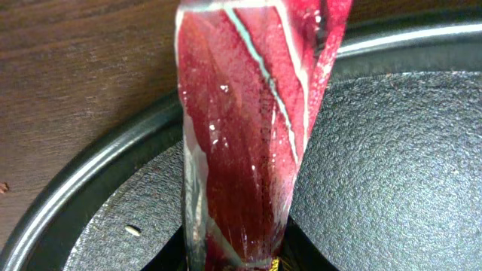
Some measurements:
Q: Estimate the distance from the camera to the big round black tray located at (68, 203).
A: Roughly 109 mm from the viewpoint.
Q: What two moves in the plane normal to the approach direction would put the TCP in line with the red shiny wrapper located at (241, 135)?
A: About 1 mm to the right and 45 mm up.
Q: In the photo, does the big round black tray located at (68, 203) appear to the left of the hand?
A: Yes.
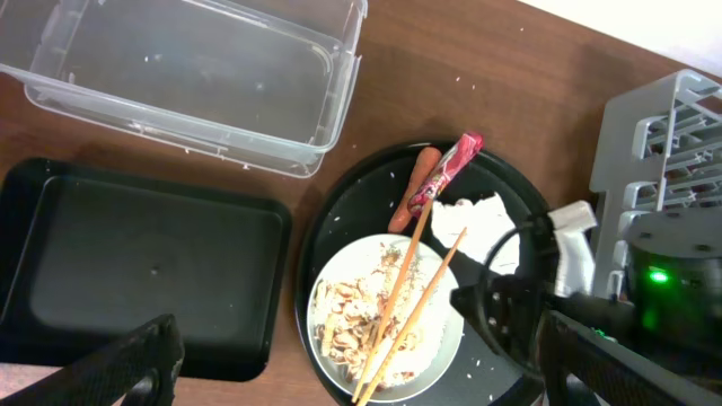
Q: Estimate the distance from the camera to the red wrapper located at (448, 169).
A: Roughly 452 mm from the viewpoint.
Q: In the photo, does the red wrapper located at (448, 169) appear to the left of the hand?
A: No.
